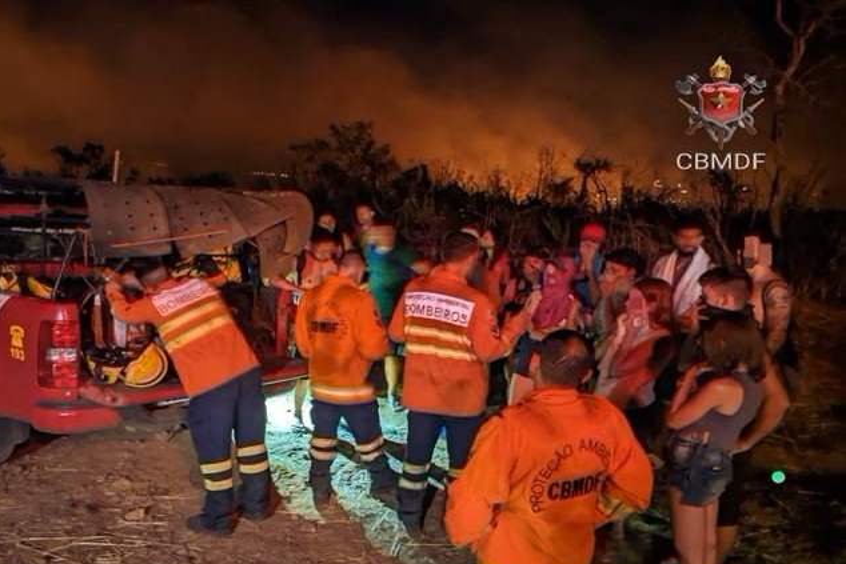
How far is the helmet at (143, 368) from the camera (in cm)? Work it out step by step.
Edge pixels: (125, 385), (162, 349)
Actual size ≈ 33.9 cm
Apparent size = √((162 − 125)² + (385 − 349)²) = 52 px
Focal length ≈ 840 px
Depth = focal length × actual size ÷ apparent size = 840 × 33.9 ÷ 52 = 547.6 cm
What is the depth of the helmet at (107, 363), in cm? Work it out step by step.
Edge pixels: (85, 362), (129, 362)
Actual size ≈ 28.4 cm
Apparent size = 129 − 85 = 44 px
Depth = focal length × actual size ÷ apparent size = 840 × 28.4 ÷ 44 = 542.2 cm
